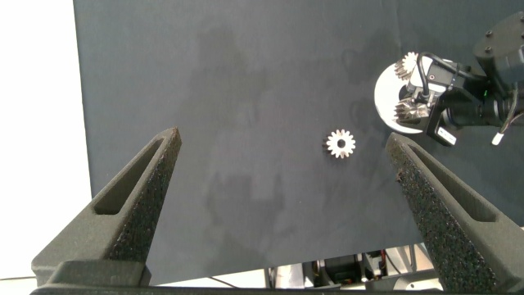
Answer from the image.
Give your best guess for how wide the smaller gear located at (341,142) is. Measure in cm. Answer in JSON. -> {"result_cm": 5.1}
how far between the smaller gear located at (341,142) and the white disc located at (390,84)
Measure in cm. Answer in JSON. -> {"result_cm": 15.6}
